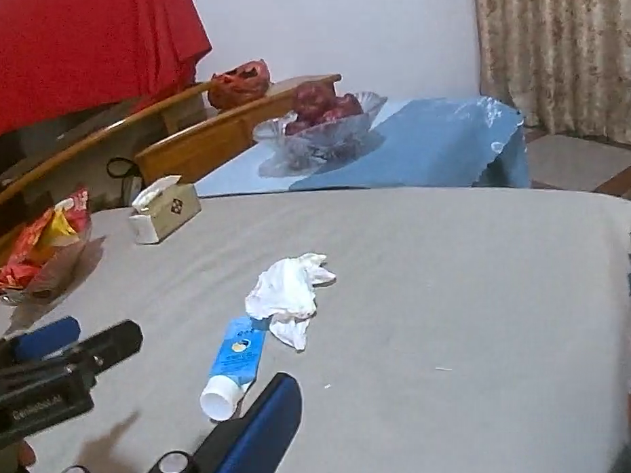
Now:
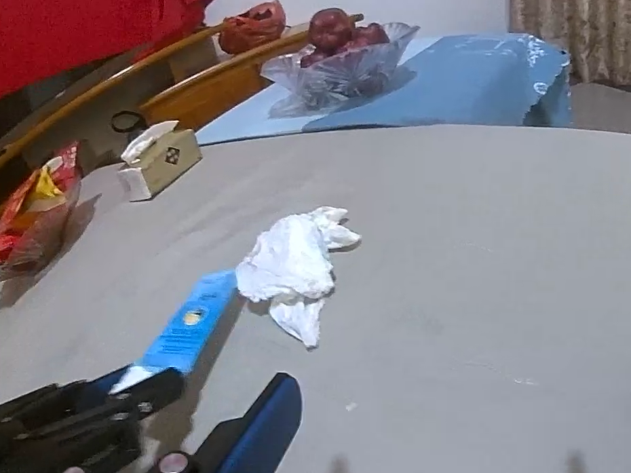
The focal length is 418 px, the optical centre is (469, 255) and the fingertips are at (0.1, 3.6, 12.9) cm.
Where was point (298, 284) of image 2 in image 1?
[291, 307]
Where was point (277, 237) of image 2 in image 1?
[274, 276]
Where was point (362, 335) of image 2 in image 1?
[337, 343]
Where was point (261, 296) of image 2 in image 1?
[263, 315]
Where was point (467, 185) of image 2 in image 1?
[420, 238]
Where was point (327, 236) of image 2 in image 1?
[311, 274]
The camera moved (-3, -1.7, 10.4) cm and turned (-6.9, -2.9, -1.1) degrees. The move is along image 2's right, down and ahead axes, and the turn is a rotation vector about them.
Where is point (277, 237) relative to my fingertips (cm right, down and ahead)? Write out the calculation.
In image 1: (274, 276)
Lens distortion: too large to triangulate
Depth by eye ≈ 27.7 cm
Right of the camera ≈ -13.7 cm
Down from the camera ≈ -1.3 cm
From the fingertips = (right, down, depth) - fingertips = (-13.7, -1.3, 27.7) - (0.1, 3.6, 12.9) = (-13.8, -4.9, 14.8) cm
Would the fingertips close on that exact spot? no
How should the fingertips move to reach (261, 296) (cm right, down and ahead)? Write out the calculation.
In image 1: (263, 315)
Lens distortion: too large to triangulate
Depth by eye ≈ 24.7 cm
Right of the camera ≈ -13.5 cm
Down from the camera ≈ 2.6 cm
From the fingertips = (right, down, depth) - fingertips = (-13.5, 2.6, 24.7) - (0.1, 3.6, 12.9) = (-13.6, -1.0, 11.8) cm
Would the fingertips close on that exact spot? no
